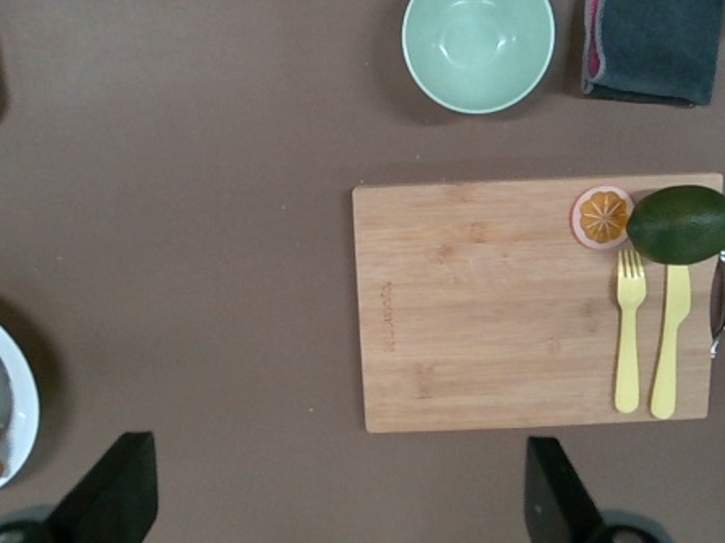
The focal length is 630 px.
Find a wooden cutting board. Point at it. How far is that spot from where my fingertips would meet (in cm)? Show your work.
Where the fingertips would meet: pixel (347, 451), depth ≈ 16.4 cm
Wooden cutting board: pixel (490, 313), depth ≈ 58.2 cm
Forward = object depth - fingertip depth = 58.2 - 16.4 = 41.8 cm
Right of the fingertips ≈ 10.5 cm
Down from the fingertips ≈ 2.4 cm
Straight-line distance = √(forward² + right² + down²) = √(41.8² + 10.5² + 2.4²) = 43.2 cm
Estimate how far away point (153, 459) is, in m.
0.152
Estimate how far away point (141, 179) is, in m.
0.573
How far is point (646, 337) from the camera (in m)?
0.585
